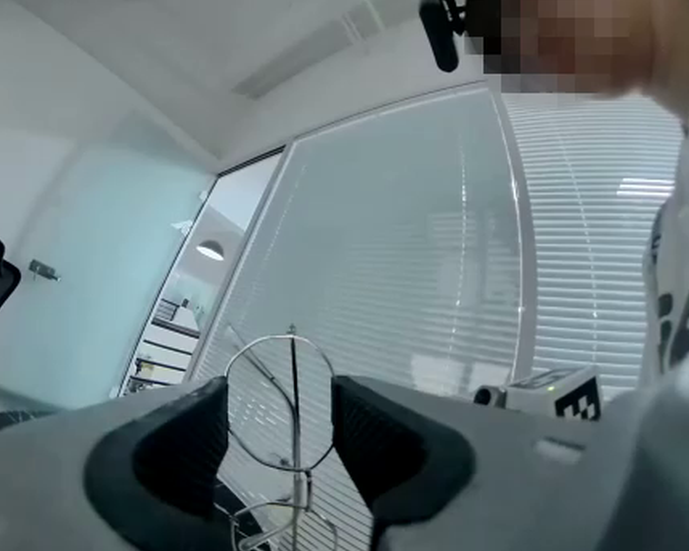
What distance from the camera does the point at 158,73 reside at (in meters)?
1.357

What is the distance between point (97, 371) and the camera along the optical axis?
115.4 cm

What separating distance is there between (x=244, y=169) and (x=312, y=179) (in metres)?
0.996

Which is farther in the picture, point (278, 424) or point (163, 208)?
point (163, 208)

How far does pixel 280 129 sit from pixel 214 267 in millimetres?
1569

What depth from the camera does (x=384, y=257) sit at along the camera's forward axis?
0.783 m

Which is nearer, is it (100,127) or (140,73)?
(100,127)

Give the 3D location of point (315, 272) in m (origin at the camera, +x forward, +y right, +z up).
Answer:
(0.880, -0.104, 0.012)

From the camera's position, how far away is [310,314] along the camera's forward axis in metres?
0.812

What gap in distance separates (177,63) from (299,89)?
4.184 ft

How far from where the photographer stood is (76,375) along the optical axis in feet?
3.309

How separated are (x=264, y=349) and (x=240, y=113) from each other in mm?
2625

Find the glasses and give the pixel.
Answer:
(288, 468)

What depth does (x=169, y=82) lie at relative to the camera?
146.9cm

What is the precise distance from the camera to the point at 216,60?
1.815m

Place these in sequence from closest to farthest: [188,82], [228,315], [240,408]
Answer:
[240,408]
[228,315]
[188,82]

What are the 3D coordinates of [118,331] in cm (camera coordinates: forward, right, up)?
(131.1, -168.0, -46.1)

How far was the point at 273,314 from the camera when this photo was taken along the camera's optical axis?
88.0 cm
